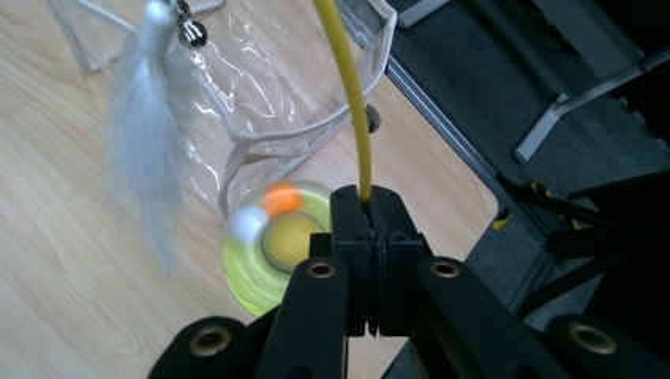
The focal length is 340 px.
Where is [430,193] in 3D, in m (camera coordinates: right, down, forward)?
(0.142, 0.006, 0.507)

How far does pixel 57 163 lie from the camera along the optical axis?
361mm

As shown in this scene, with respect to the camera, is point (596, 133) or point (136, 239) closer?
point (136, 239)

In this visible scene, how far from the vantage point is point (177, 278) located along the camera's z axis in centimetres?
37.1

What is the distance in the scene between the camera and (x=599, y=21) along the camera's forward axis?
1294 millimetres

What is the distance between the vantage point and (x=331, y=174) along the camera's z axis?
463 mm

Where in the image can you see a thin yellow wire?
[356, 101]

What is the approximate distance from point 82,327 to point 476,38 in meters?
1.764

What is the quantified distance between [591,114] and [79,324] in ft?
6.998

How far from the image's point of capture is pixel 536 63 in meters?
1.682

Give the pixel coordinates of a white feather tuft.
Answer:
(146,149)

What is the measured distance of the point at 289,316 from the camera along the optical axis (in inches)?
2.34

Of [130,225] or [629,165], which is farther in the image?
[629,165]

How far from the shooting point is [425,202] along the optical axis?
1.640 feet

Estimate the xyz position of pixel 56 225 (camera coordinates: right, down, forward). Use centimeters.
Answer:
(-28.3, 3.7, 34.6)

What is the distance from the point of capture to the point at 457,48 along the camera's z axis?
1.535 metres

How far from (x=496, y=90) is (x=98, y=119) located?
5.170ft

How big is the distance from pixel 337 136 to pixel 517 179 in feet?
4.069

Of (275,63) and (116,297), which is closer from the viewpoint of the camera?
(116,297)
